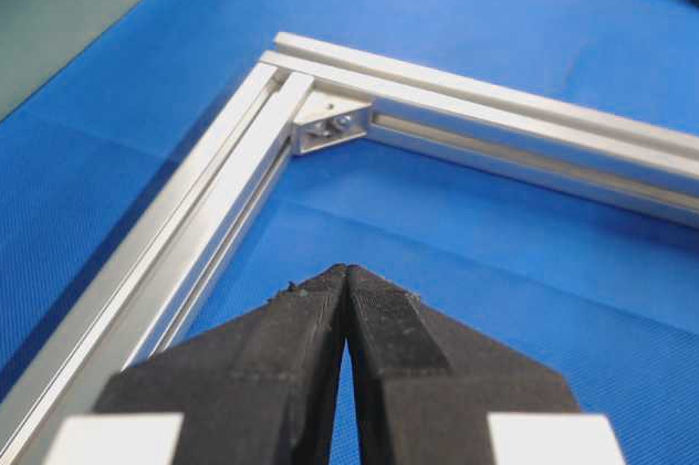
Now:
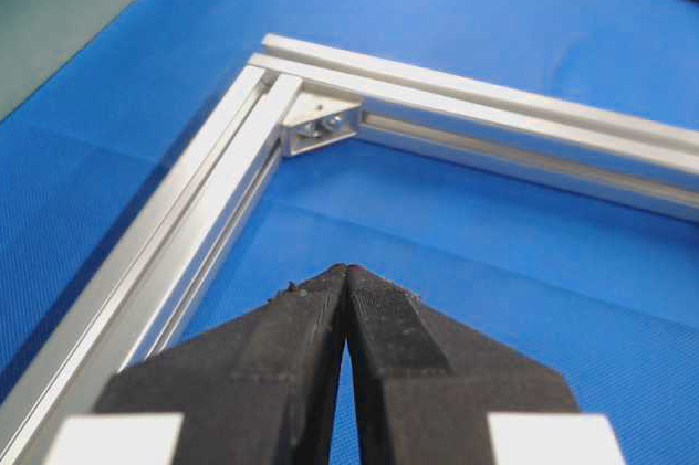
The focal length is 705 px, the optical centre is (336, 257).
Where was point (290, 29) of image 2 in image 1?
[300, 27]
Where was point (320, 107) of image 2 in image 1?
[330, 106]
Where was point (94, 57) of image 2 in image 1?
[104, 52]
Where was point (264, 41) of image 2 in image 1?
[277, 39]
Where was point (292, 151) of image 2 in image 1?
[302, 150]
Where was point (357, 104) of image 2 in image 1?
[368, 104]
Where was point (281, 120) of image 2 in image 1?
[292, 119]
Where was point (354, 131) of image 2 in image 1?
[364, 131]
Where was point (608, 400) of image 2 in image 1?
[615, 406]
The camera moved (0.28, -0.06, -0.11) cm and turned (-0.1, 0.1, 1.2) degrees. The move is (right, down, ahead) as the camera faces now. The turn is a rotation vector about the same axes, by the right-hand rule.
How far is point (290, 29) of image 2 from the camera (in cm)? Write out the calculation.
In image 1: (300, 27)
Lens distortion: small
With the camera's turn undone = (300, 27) rotated by (0.1, -0.1, -1.2) degrees = (294, 26)
Disparity in x = 294 - 290 = 4 px, too small to triangulate
Depth by eye ≈ 41.6 cm
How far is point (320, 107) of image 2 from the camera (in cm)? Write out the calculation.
In image 1: (330, 106)
Lens distortion: small
With the camera's turn undone = (330, 106) rotated by (0.1, -0.1, -1.2) degrees = (326, 105)
Disparity in x = 326 - 320 = 6 px, too small to triangulate
Depth by eye ≈ 33.7 cm
